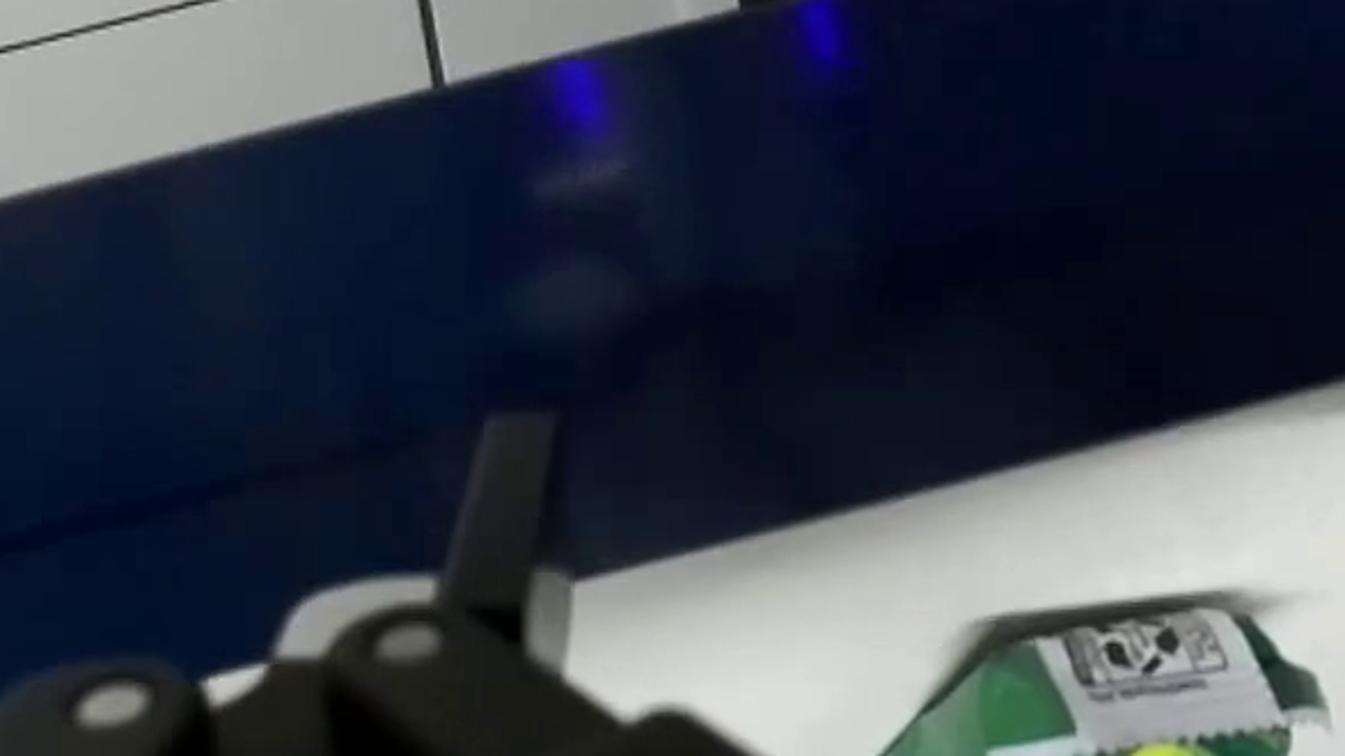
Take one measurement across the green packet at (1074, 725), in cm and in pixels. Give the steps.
Actual size ≈ 5.9 cm
Endpoints: (893, 745), (1323, 699)
Size in pixels = √((1323 - 893)² + (745 - 699)²) = 432 px
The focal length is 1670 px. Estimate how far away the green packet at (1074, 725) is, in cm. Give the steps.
Depth = focal length × actual size / size in pixels = 1670 × 5.9 / 432 = 22.8 cm
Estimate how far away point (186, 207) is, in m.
0.210
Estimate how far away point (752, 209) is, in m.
0.201
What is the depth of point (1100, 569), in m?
0.214
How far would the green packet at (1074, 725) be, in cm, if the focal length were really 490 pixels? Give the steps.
Depth = focal length × actual size / size in pixels = 490 × 5.9 / 432 = 6.7 cm
